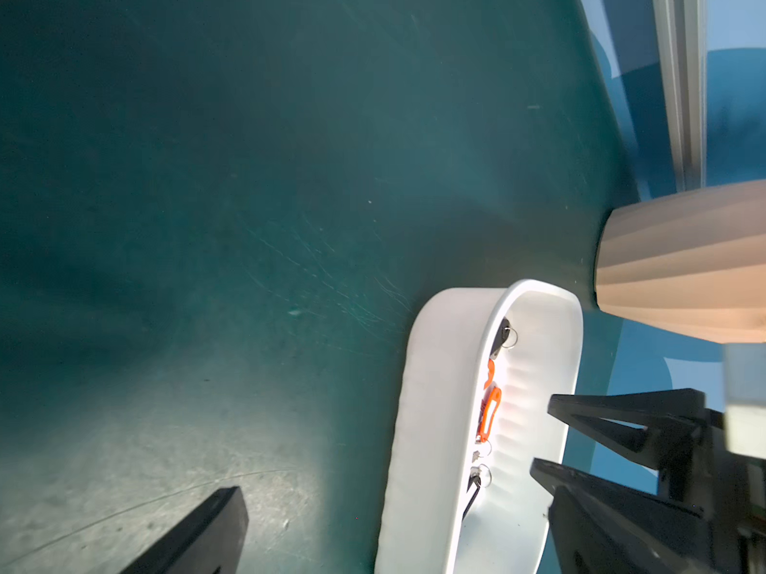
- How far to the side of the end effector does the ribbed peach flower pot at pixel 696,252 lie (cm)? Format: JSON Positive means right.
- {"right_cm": 33.3}
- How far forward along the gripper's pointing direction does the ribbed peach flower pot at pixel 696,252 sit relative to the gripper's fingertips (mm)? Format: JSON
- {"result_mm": 283}
